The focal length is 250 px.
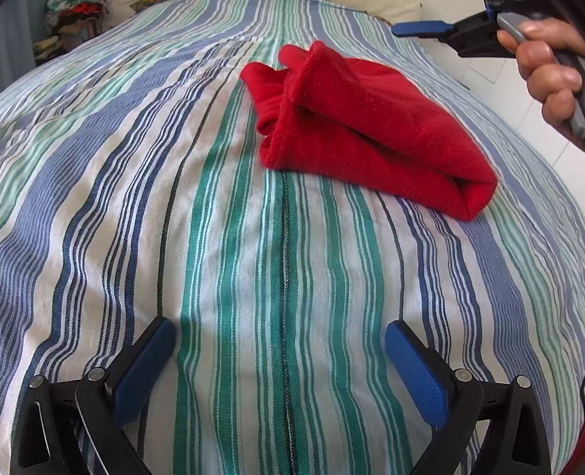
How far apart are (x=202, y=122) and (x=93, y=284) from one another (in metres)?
0.136

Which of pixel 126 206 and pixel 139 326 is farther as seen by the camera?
pixel 126 206

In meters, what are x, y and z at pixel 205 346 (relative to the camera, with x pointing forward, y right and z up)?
(0.084, -0.033, -0.041)

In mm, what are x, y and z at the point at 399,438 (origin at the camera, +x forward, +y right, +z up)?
(70, 45, -81)

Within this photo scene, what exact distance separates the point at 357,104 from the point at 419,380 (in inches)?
5.55

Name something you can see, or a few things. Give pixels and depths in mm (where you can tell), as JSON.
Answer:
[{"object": "white wall", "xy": [527, 123]}, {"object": "striped bed cover", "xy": [242, 265], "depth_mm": 102}, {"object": "red knitted garment", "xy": [364, 127], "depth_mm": 136}]

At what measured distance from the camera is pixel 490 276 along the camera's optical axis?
13.4cm

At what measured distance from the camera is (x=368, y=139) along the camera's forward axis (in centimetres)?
14.8

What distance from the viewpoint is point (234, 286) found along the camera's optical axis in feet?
0.315

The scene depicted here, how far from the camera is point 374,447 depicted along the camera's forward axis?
6.7 cm

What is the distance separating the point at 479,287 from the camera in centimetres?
12.5

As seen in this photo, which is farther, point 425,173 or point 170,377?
point 425,173

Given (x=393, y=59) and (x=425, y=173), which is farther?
(x=393, y=59)

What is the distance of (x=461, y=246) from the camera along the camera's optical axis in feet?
0.466

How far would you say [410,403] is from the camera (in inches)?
3.13

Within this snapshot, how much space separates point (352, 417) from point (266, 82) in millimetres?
246

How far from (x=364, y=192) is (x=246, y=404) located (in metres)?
0.131

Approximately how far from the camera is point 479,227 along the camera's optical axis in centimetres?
16.4
